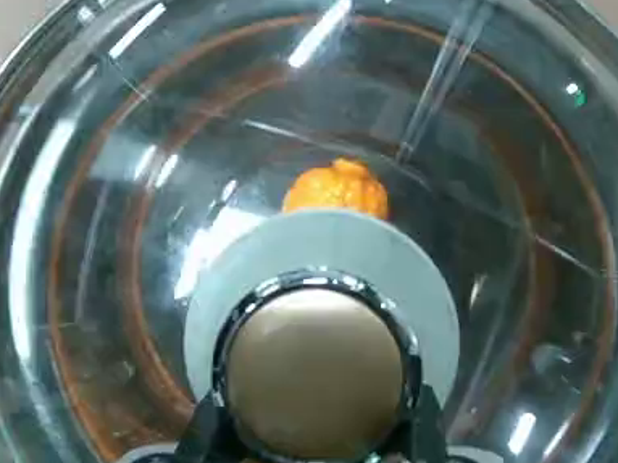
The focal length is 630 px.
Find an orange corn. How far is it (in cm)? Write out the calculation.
Location: (334, 189)
Edges: (292, 183), (384, 189)
Size in the image = √((384 - 292)² + (189 - 183)²) = 92 px
Physical size ≈ 3.4 cm
Depth = focal length × physical size / size in the image = 630 × 3.4 / 92 = 23.3 cm
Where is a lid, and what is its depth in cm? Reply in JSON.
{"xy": [534, 142], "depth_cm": 20.6}
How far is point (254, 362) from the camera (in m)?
0.133
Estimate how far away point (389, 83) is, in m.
0.214
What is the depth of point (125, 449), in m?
0.211
